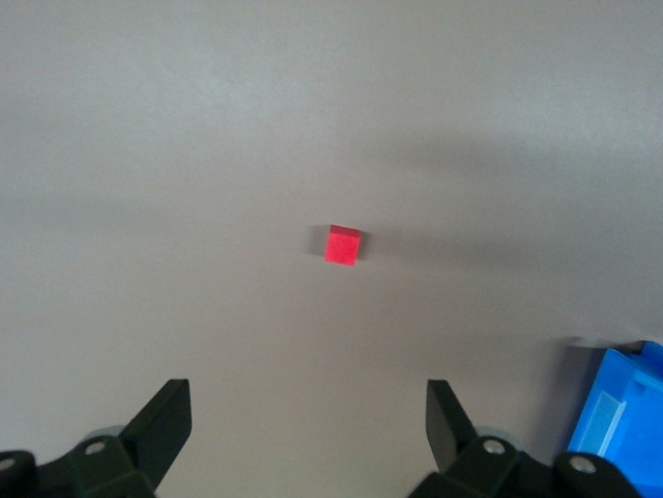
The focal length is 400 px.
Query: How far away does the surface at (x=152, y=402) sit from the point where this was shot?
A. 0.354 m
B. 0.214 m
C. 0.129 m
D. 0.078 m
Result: C.
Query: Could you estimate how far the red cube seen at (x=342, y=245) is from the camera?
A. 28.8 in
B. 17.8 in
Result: B.
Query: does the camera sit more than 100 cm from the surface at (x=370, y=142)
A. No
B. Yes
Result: A.
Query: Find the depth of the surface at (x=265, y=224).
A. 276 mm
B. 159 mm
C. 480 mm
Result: C.
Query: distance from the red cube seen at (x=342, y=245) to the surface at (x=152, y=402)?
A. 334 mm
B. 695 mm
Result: A.
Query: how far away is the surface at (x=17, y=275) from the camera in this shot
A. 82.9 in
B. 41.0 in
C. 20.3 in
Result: C.
